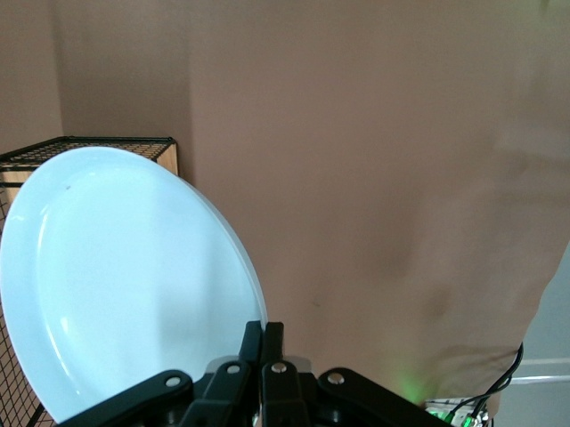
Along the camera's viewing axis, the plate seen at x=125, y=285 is 19 cm out.
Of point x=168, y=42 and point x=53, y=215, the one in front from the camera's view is point x=53, y=215.
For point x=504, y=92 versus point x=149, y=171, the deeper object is point x=504, y=92.
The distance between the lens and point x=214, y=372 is 12 cm.
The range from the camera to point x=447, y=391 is 82 cm.
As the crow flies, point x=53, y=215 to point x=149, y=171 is 7 cm.
